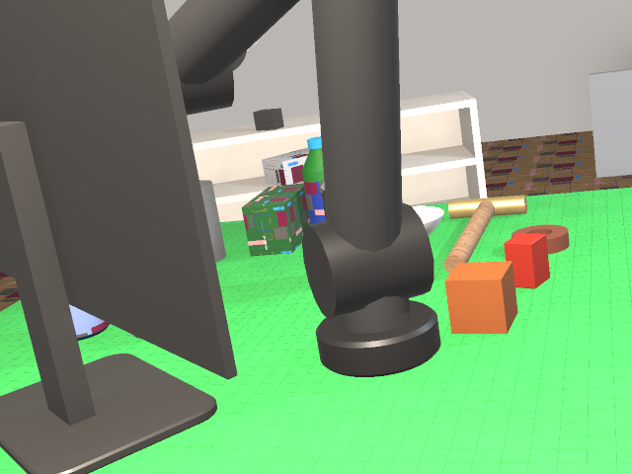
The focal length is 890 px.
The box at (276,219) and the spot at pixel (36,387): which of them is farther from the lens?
the box at (276,219)

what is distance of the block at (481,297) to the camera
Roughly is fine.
0.9 m

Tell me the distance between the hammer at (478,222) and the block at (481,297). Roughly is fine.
0.3 m

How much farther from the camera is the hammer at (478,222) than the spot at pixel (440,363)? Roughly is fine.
0.4 m

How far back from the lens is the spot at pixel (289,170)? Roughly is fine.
2.1 m

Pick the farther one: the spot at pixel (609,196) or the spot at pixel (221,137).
the spot at pixel (221,137)

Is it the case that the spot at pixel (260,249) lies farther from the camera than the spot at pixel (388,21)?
yes

